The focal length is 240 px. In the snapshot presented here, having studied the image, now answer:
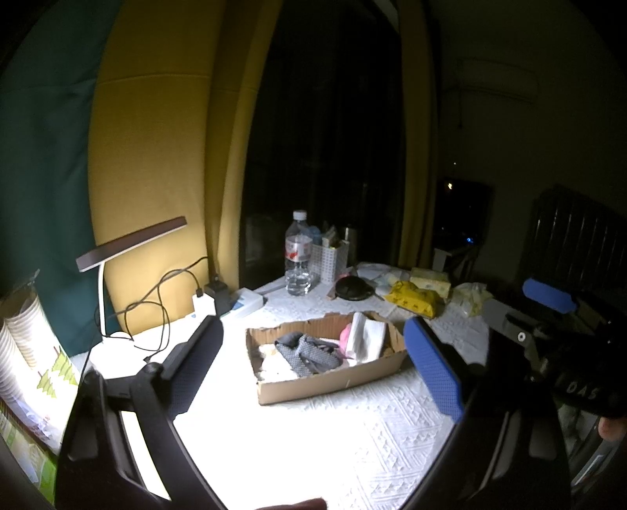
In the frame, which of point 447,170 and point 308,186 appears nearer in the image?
point 308,186

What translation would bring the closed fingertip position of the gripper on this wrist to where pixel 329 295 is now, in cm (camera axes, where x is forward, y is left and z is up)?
(50.9, -4.8, -7.9)

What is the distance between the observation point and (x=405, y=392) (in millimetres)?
343

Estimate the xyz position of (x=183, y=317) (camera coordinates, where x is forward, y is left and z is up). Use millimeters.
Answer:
(467, 286, -142)

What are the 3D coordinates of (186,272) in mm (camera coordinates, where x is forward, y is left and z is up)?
(432, 250, -39)

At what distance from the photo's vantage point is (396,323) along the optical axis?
1.757 ft

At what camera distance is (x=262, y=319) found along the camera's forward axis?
527mm

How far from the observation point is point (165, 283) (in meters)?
0.404

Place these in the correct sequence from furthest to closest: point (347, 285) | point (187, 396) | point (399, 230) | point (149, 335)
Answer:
1. point (399, 230)
2. point (347, 285)
3. point (149, 335)
4. point (187, 396)

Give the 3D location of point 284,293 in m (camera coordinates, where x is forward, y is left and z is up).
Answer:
(0.652, 0.075, -0.110)

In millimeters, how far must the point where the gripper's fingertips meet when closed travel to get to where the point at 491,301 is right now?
115

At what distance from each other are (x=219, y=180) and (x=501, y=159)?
2283mm

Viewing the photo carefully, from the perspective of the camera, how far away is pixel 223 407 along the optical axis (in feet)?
0.961

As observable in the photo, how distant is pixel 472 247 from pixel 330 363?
154.4cm

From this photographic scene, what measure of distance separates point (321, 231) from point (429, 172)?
629mm

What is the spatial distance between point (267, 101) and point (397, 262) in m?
0.860

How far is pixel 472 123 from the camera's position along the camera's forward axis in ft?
5.172

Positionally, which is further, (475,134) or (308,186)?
(475,134)

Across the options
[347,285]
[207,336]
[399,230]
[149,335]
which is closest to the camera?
[207,336]

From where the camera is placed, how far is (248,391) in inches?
13.09

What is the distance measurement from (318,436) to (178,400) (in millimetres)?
291

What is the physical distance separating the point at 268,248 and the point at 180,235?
1.288ft

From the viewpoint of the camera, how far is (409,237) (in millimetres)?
1024

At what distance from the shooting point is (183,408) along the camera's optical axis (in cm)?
6.7

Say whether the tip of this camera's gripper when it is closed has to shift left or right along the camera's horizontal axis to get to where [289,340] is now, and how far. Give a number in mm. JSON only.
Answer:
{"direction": "left", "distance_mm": 35}

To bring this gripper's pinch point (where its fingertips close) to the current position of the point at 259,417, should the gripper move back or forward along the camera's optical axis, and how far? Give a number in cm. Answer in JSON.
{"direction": "forward", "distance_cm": 15.7}

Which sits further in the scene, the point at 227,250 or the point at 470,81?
the point at 470,81
